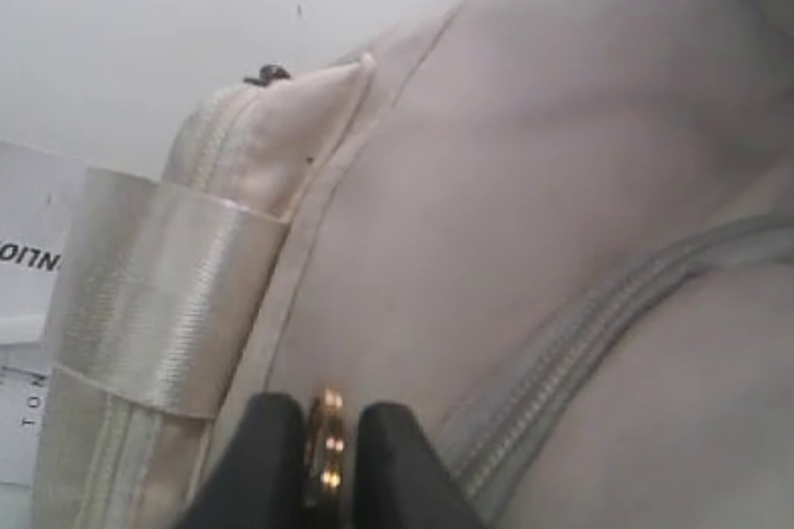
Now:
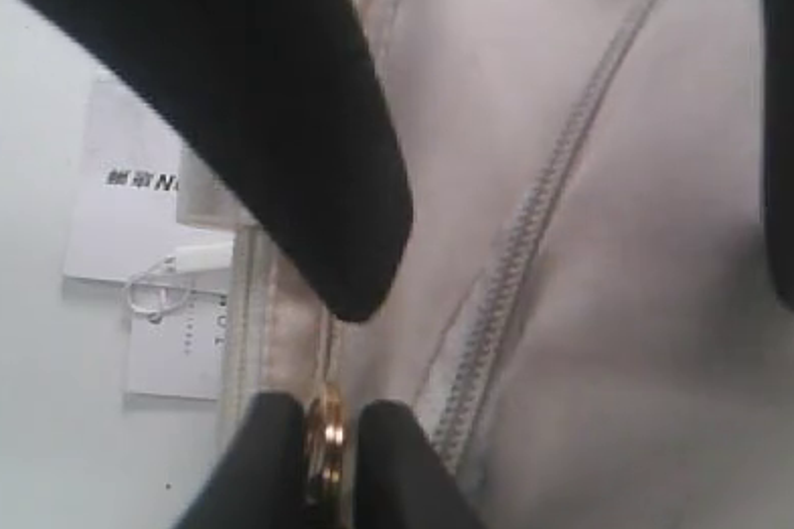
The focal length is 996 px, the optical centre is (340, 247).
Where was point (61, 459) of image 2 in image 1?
out of view
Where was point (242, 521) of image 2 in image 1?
on the gripper
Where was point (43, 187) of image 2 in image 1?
out of view
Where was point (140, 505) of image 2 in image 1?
out of view
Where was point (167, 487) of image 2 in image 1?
out of view
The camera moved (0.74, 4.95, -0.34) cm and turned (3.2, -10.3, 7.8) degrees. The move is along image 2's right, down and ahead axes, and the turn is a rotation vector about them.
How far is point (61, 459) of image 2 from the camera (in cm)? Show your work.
Same point in image 1: out of view, so can't triangulate
Depth ≈ 31.3 cm
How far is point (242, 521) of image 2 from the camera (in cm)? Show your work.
Same point in image 1: it moves with the camera, so can't triangulate
Depth ≈ 8.9 cm
